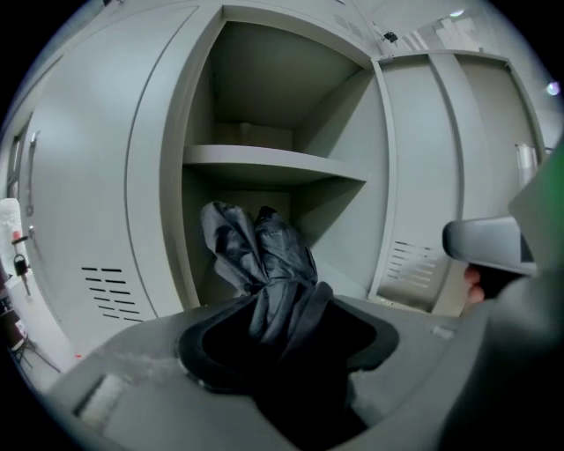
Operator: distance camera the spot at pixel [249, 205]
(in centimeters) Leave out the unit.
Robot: 47.9
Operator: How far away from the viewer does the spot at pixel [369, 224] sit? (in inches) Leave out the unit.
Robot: 8.1
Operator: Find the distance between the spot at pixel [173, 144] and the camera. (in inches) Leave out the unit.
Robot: 2.9
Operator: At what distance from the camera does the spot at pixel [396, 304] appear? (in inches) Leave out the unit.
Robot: 5.8
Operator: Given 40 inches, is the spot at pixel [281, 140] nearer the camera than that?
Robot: Yep.
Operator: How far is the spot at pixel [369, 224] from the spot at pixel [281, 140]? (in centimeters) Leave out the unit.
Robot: 42.3
